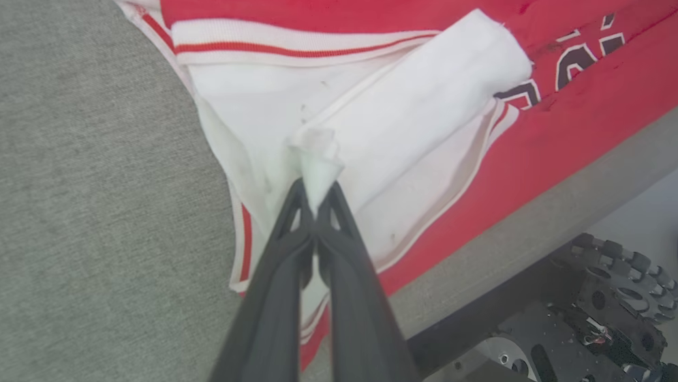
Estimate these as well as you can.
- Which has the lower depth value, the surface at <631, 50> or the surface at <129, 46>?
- The surface at <129, 46>.
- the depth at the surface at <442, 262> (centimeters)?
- 20 centimetres.
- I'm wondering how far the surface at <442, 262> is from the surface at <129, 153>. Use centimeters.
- 17 centimetres.
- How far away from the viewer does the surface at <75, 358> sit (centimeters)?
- 14 centimetres.
